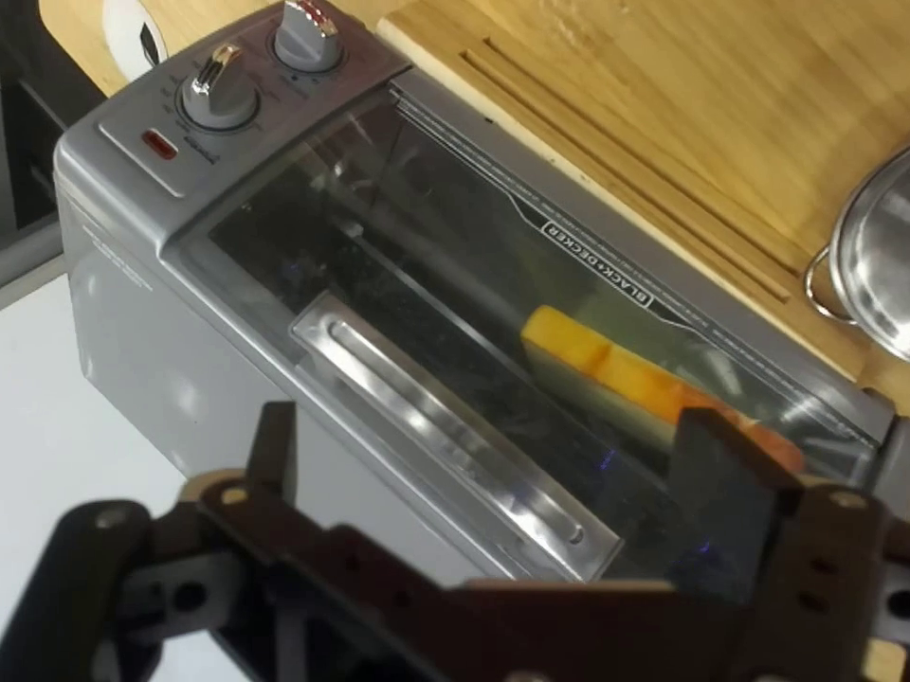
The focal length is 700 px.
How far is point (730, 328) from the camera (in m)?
0.331
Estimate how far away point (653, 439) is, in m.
0.304
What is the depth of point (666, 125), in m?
0.377
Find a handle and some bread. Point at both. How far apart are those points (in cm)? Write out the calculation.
Handle: pixel (453, 436), depth ≈ 22.6 cm
Bread: pixel (611, 372), depth ≈ 30.6 cm
Offset across the image ≈ 8.2 cm
Depth offset = 30.6 − 22.6 = 8.0 cm
Total distance = √(offset across the image² + depth offset²) = √(8.2² + 8.0²) = 11.5 cm
